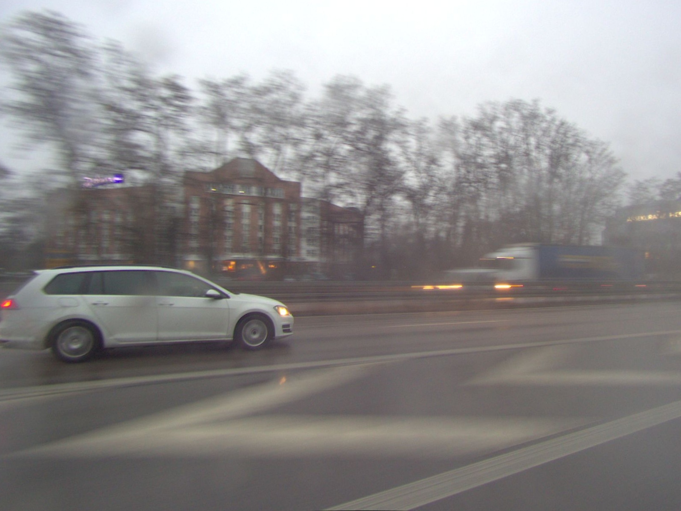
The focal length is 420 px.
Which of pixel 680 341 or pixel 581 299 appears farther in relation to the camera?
pixel 581 299

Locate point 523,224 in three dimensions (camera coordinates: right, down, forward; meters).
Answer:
(19.60, -3.25, 43.80)

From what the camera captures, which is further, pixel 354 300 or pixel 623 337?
pixel 354 300

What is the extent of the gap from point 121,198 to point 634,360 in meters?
37.3

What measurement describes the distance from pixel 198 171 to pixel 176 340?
26574mm

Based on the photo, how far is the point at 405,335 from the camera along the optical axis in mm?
9396

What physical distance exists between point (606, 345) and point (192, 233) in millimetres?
32646

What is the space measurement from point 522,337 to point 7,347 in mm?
9015

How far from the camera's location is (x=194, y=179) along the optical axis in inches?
1235

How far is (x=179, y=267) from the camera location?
36.6 metres

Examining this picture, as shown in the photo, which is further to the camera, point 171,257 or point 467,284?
point 171,257

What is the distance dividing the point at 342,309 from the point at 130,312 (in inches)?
410

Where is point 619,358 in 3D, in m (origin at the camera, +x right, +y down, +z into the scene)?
(4.70, 1.67, 6.78)

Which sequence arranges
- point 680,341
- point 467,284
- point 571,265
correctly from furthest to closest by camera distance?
point 571,265, point 467,284, point 680,341

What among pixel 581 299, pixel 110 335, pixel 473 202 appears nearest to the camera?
pixel 110 335

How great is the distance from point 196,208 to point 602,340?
28.3 meters

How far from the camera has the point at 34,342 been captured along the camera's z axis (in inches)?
246

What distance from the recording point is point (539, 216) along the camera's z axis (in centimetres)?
5187

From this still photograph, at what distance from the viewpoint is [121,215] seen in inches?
1452

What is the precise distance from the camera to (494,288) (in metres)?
18.6

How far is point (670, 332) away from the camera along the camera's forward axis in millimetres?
9555

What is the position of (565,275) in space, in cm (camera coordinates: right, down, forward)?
(1852, 161, 3347)

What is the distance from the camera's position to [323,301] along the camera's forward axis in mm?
15146
